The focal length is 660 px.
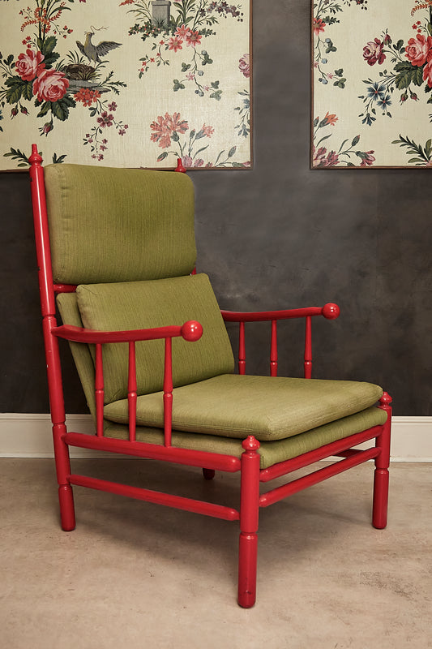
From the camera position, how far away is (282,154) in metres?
2.65

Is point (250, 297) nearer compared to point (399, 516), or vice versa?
point (399, 516)

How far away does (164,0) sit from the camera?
8.55 ft

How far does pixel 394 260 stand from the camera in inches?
105

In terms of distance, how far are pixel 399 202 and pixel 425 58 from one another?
22.1 inches

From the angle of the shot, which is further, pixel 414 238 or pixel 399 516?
pixel 414 238

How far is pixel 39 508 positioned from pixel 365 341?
1.42 meters

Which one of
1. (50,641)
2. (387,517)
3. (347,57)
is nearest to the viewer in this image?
(50,641)

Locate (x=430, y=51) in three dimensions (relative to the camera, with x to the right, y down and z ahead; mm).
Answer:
(842, -1069, 2572)

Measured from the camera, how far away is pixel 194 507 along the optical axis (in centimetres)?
163

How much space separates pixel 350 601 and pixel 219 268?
1.48 metres

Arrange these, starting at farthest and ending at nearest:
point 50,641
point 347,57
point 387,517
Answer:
1. point 347,57
2. point 387,517
3. point 50,641

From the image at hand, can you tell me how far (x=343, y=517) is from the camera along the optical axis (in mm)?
2098

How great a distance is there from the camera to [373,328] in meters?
2.70

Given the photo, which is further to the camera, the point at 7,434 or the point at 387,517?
the point at 7,434

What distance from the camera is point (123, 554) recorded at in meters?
1.84

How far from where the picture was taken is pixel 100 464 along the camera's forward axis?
8.94 feet

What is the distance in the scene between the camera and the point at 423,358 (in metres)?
2.71

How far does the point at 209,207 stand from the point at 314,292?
0.56m

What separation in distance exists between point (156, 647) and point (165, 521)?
70 cm

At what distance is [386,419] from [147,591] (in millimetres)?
854

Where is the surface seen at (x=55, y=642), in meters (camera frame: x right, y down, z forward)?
(-0.34, 0.68, 1.40)

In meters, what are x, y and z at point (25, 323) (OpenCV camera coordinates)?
(-0.81, -0.01, 2.81)
